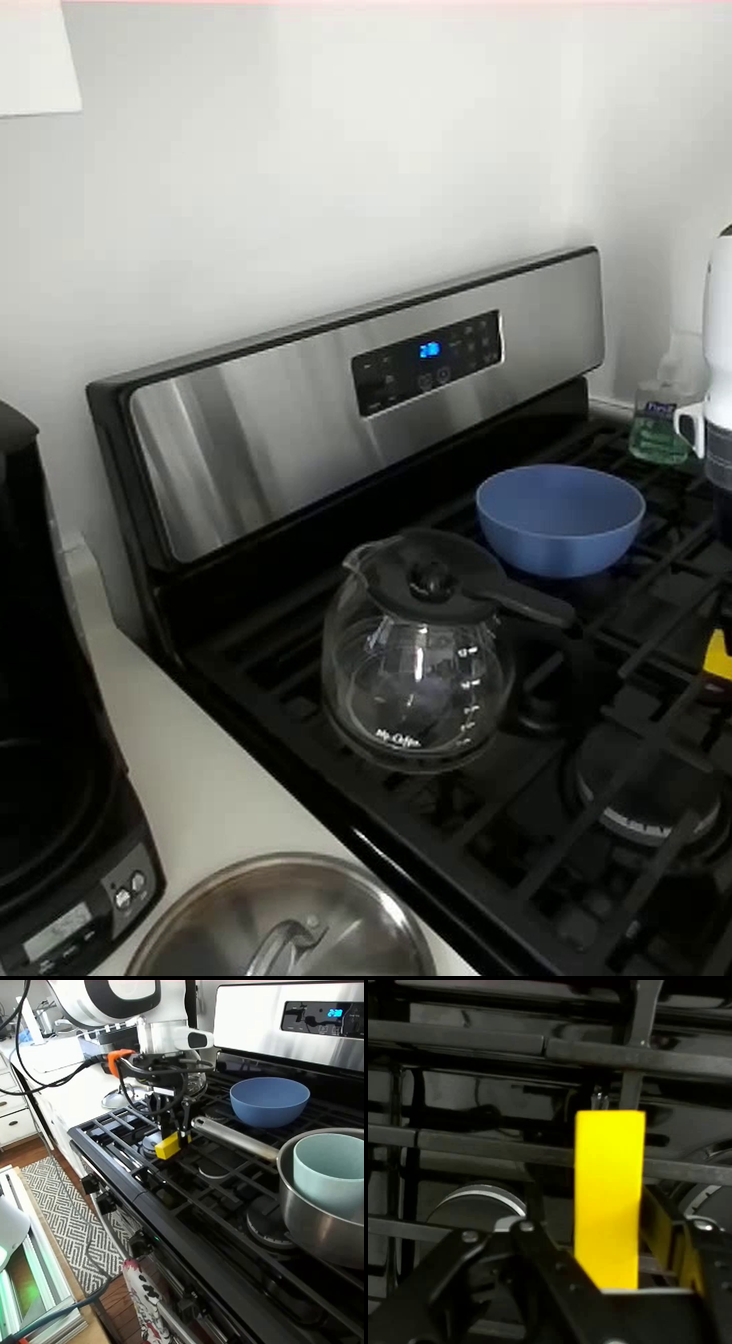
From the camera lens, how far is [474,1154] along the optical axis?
0.18m

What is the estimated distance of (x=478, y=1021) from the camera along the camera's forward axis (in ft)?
0.72

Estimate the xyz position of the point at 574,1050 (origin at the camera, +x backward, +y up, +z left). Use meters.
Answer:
(-0.176, 0.053, -0.012)

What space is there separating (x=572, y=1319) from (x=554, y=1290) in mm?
12

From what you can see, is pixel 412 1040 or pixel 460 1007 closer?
pixel 412 1040

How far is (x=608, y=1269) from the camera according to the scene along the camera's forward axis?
0.551ft

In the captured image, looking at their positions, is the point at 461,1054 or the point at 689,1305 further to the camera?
the point at 461,1054

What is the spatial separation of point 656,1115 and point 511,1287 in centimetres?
15.8

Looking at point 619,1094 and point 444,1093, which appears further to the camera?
point 444,1093

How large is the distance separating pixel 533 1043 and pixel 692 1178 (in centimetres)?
10.0

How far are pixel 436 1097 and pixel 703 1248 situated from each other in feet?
0.61

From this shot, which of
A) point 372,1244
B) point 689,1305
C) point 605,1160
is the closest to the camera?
point 689,1305

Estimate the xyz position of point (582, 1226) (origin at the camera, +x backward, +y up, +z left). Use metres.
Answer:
(-0.166, -0.029, -0.014)

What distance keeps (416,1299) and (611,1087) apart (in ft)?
0.58

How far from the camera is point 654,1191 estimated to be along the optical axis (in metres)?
0.16

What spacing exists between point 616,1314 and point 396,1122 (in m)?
0.21

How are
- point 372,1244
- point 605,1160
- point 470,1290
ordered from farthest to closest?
point 372,1244, point 605,1160, point 470,1290

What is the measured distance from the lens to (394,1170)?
24.4 cm

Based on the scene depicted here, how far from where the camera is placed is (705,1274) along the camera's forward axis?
0.312ft

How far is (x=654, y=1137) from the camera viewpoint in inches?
9.48

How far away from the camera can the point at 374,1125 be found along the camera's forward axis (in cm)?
18.7

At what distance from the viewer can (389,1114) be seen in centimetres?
23.8

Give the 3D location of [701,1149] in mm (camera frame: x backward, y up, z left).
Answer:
(-241, 7, -95)
